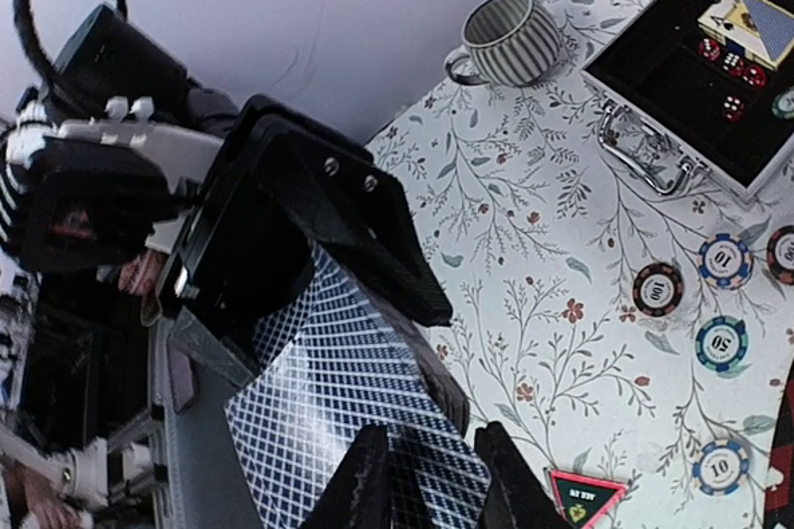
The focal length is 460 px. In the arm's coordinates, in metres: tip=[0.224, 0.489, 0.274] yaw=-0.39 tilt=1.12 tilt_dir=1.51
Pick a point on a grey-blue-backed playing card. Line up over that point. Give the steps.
Grey-blue-backed playing card: at (340, 371)
Where the gripper would land: (431, 441)
Error right in the picture ≈ -0.024 m
Error up in the picture ≈ 0.018 m
Picture right, in the arm's axes = (cos(yaw), sin(yaw)) = (cos(-0.39), sin(-0.39)) = (0.925, -0.380)
Picture up, in the arm's axes = (-sin(yaw), cos(yaw)) = (0.380, 0.925)
Move = error right × picture right + error up × picture up = -0.024 × (0.925, -0.380) + 0.018 × (0.380, 0.925) = (-0.015, 0.026) m
Goal = tip + move = (0.224, 0.489) + (-0.015, 0.026) = (0.209, 0.515) m
Distance to move = √((-0.015)² + 0.026²) = 0.030 m
Lined up to begin with (within 0.02 m)? 0.030 ≥ 0.02, so no
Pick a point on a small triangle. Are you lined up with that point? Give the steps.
Small triangle: at (585, 498)
Where the gripper would land: (431, 441)
Error right in the picture ≈ -0.045 m, ignoring height (the point only appears right of the landing spot because of the viewpoint)
Error up in the picture ≈ -0.038 m
Picture right, in the arm's axes = (cos(yaw), sin(yaw)) = (cos(-0.39), sin(-0.39)) = (0.925, -0.380)
Picture up, in the arm's axes = (-sin(yaw), cos(yaw)) = (0.380, 0.925)
Move = error right × picture right + error up × picture up = -0.045 × (0.925, -0.380) + (-0.038) × (0.380, 0.925) = (-0.056, -0.018) m
Goal = tip + move = (0.224, 0.489) + (-0.056, -0.018) = (0.168, 0.471) m
Distance to move = √((-0.056)² + (-0.018)²) = 0.059 m
Lined up (within 0.02 m)? 0.059 ≥ 0.02, so no
